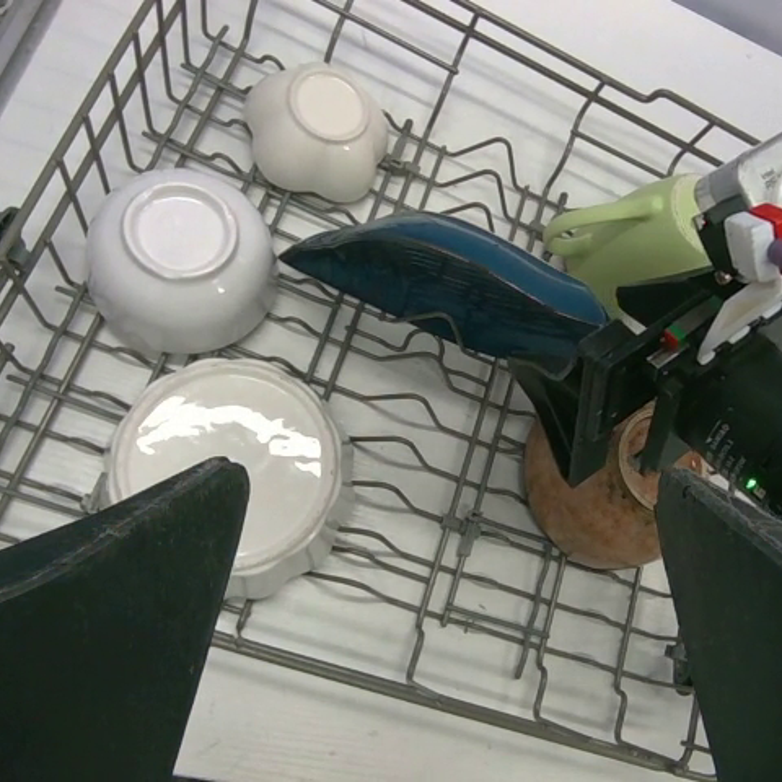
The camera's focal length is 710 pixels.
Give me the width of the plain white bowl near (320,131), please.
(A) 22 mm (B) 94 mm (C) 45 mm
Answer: (B) 94 mm
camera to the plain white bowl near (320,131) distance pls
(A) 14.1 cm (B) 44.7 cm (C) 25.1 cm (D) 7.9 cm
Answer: (B) 44.7 cm
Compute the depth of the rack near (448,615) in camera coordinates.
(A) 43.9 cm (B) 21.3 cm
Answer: (A) 43.9 cm
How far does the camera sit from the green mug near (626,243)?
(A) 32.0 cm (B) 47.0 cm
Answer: (B) 47.0 cm
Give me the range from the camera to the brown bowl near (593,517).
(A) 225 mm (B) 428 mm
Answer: (B) 428 mm
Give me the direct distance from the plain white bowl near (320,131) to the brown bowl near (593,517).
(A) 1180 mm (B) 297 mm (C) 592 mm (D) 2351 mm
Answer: (B) 297 mm
